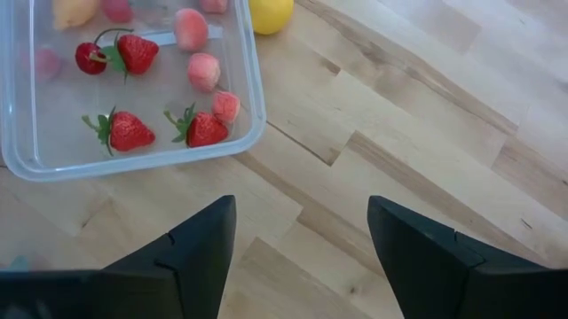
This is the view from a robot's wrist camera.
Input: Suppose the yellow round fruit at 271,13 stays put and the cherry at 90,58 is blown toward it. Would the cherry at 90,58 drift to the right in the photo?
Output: Yes.
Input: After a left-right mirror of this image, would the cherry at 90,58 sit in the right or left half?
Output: Right.
